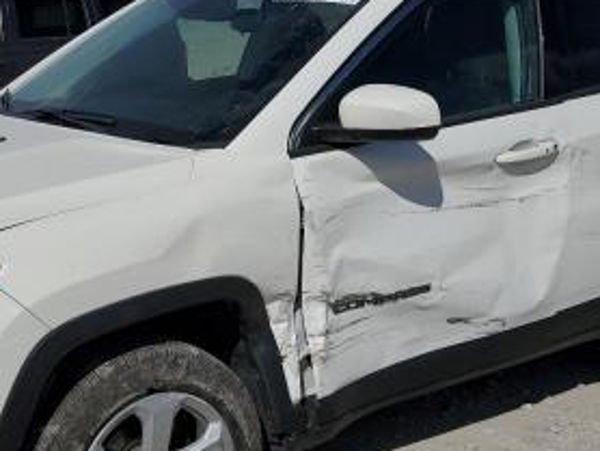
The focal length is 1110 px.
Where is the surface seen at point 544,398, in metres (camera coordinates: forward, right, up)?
(4.72, 1.03, -0.73)

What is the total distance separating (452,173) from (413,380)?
68cm

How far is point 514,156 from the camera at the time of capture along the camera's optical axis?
12.2ft

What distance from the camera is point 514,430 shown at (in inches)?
172

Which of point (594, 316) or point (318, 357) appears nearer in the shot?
point (318, 357)

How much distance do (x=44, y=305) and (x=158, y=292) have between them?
34 cm

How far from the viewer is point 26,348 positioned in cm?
272

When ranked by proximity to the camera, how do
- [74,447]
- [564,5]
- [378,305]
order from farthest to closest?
[564,5] → [378,305] → [74,447]

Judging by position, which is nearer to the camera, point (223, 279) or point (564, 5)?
point (223, 279)

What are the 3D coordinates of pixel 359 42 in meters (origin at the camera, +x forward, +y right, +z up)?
(3.47, 0.18, 0.56)

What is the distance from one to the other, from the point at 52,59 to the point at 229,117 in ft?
4.54

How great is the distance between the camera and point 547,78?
396cm

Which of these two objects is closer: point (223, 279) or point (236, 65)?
point (223, 279)

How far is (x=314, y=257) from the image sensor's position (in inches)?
128

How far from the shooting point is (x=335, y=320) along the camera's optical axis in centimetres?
332

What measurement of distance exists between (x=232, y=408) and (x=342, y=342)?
16.0 inches

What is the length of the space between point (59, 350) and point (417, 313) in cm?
125

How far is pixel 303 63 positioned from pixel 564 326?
1.44m

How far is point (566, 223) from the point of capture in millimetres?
3943

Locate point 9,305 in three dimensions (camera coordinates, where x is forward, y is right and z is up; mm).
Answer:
(2689, -718, -196)

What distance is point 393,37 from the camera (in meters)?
3.57

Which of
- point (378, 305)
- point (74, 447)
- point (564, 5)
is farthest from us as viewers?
point (564, 5)

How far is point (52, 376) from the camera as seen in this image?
9.45 ft
